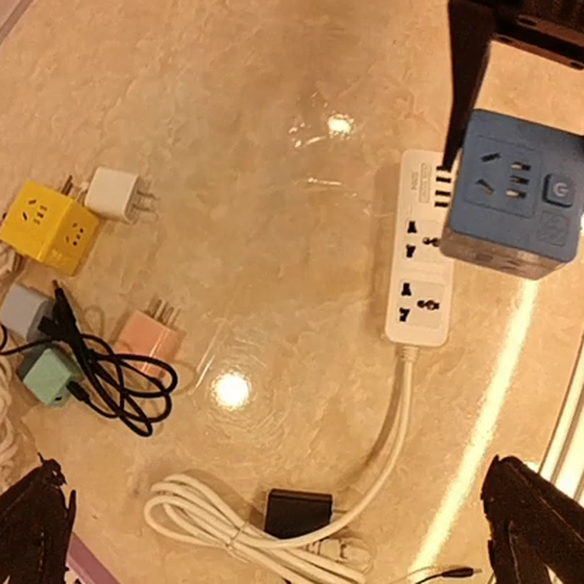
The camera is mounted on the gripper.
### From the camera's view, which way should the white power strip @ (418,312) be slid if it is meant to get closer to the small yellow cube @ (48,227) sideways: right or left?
Left.

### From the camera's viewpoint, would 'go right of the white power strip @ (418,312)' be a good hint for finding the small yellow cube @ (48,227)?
No.

